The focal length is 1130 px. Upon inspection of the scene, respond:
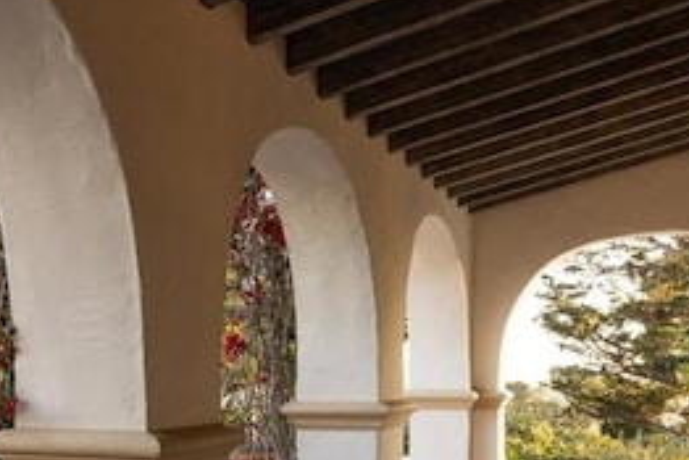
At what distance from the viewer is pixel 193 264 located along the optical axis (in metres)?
3.77

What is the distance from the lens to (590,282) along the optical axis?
53.0 feet

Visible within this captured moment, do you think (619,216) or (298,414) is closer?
(298,414)

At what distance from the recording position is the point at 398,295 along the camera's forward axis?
22.2 ft

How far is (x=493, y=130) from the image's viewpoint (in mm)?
7182

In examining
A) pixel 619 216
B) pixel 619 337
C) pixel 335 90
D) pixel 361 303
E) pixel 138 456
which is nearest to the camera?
pixel 138 456

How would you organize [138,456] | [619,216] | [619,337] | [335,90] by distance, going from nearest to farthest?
[138,456], [335,90], [619,216], [619,337]

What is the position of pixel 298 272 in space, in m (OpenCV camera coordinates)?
(-0.26, 0.23, 6.28)

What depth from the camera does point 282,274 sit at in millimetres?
6745

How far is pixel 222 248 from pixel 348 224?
2.08 metres

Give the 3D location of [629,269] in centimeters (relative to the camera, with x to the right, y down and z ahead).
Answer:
(380, 56, 1602)

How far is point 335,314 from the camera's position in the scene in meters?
6.29

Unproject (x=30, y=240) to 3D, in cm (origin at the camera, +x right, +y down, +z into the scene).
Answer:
(-97, 3, 342)

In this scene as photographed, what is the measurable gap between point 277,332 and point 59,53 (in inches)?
148

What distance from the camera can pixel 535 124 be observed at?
7172mm

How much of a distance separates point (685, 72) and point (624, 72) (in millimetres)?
629

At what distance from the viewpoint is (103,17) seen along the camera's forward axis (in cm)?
329

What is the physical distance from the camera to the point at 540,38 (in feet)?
18.4

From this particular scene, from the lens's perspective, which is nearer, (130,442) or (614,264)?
(130,442)

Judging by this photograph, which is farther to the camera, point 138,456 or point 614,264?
point 614,264

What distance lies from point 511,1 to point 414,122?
53.3 inches

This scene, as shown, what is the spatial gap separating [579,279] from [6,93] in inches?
539

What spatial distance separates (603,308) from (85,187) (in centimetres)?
1354
